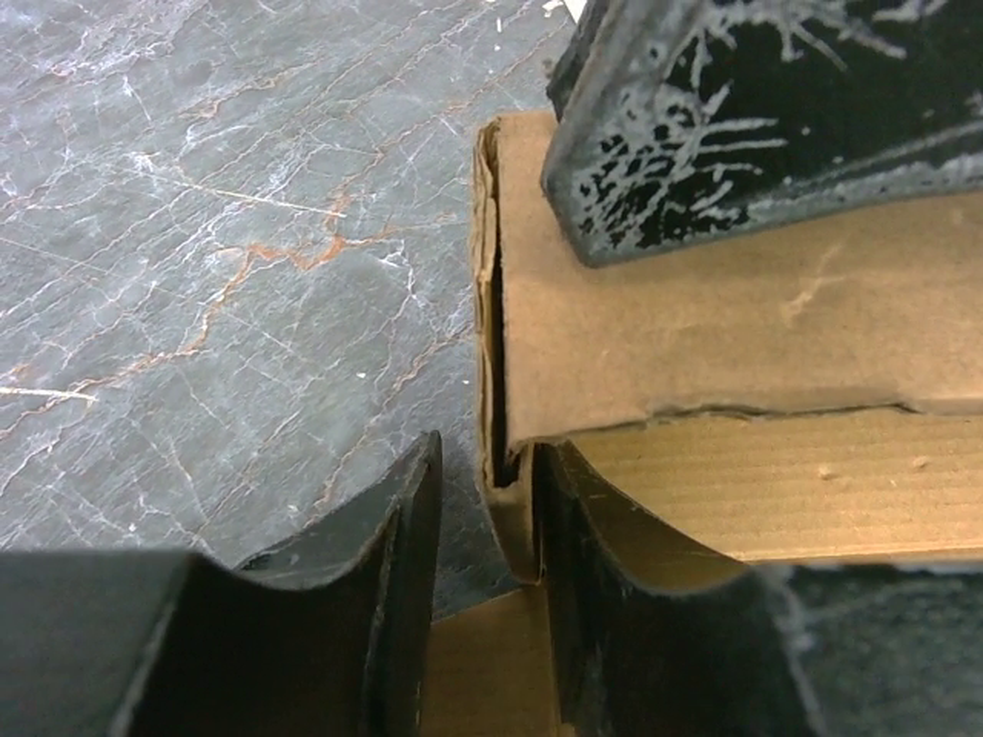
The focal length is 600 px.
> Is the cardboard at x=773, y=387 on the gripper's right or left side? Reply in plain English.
My answer: right.
